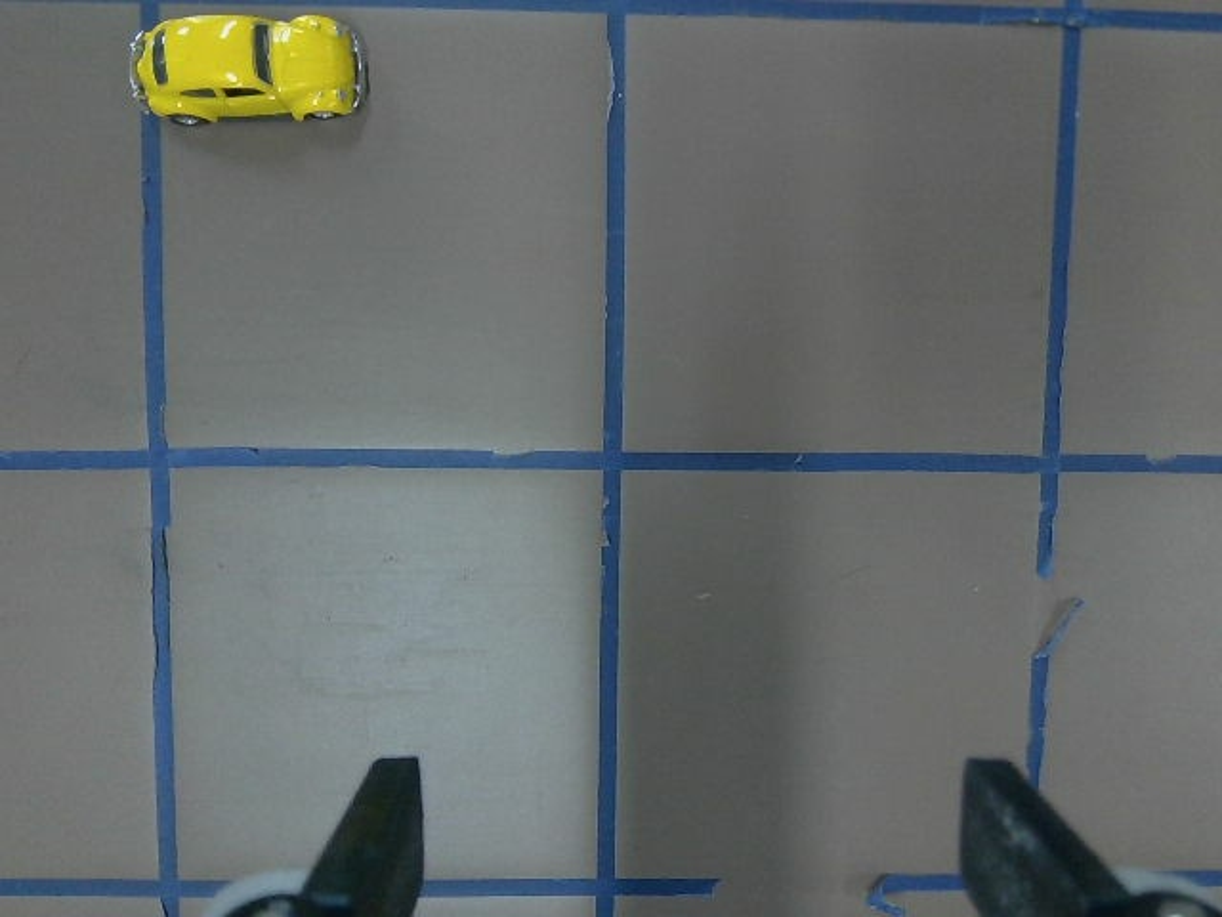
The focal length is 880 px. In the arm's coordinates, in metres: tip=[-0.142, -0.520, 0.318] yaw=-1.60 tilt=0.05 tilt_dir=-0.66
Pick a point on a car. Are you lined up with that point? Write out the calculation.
Car: pixel (201, 67)
Going straight down, the gripper lands at: (621, 528)
Offset right in the image: about -0.203 m
Offset up in the image: about 0.233 m
Image right, in the arm's axes = (cos(yaw), sin(yaw)) = (cos(-1.60), sin(-1.60)) = (-0.029, -1.000)
Image up, in the arm's axes = (-sin(yaw), cos(yaw)) = (1.000, -0.029)
Move = offset right * image right + offset up * image up = -0.203 * (-0.029, -1.000) + 0.233 * (1.000, -0.029) = (0.239, 0.196) m
Target = tip + move = (-0.142, -0.520) + (0.239, 0.196) = (0.097, -0.324) m
Length of the move = sqrt(0.239^2 + 0.196^2) = 0.309 m
Lined up (within 0.02 m)? 0.309 >= 0.02, so no
